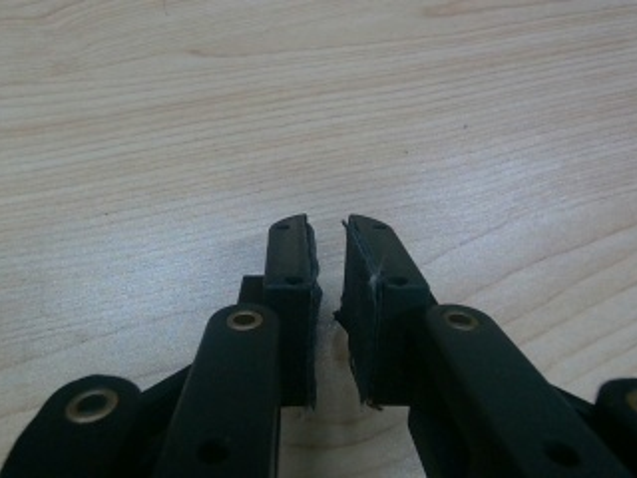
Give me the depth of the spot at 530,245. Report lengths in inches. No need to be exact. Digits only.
5

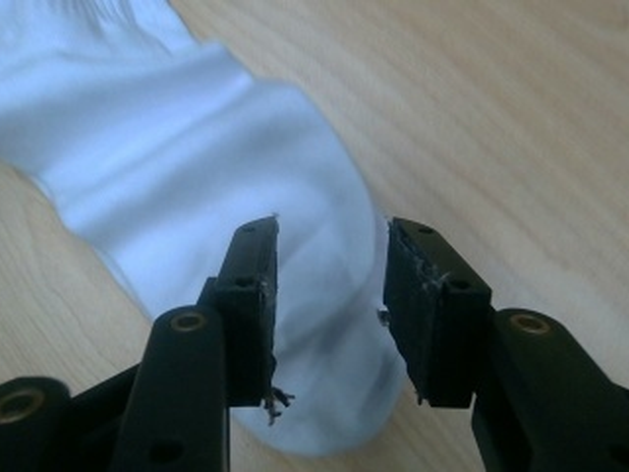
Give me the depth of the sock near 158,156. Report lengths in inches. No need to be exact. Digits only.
6

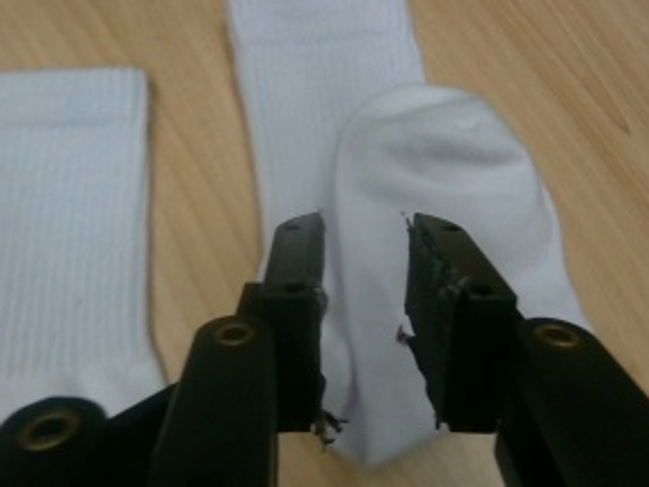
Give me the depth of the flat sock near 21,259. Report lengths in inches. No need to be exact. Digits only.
6

